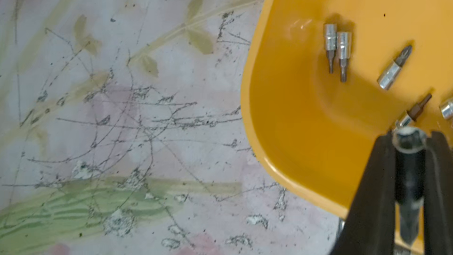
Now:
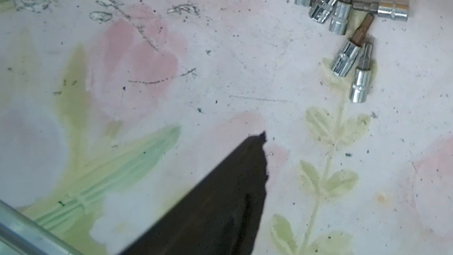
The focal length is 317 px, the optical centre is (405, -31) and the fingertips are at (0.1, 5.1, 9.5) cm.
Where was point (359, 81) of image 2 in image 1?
out of view
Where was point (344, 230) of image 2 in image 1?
out of view
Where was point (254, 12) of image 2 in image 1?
[298, 247]
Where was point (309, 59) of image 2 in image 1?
out of view
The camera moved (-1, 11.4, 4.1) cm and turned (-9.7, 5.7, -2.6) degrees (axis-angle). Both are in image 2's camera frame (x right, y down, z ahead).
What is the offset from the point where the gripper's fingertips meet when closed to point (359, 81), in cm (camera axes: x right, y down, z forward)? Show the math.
Same point in image 1: out of view, so can't triangulate
Depth ~ 19.0 cm
Right of the camera ~ -2.8 cm
Down from the camera ~ 6.3 cm
From the fingertips = (right, down, depth) - fingertips = (-2.8, 6.3, 19.0) - (0.1, 5.1, 9.5) = (-2.9, 1.2, 9.5) cm
Is that point where the fingertips would close? no
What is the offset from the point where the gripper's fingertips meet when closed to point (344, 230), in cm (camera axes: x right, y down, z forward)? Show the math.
Same point in image 1: out of view, so can't triangulate
Depth ~ 20.1 cm
Right of the camera ~ -3.9 cm
Down from the camera ~ 15.5 cm
From the fingertips = (right, down, depth) - fingertips = (-3.9, 15.5, 20.1) - (0.1, 5.1, 9.5) = (-4.0, 10.4, 10.6) cm
Is that point where the fingertips would close? no
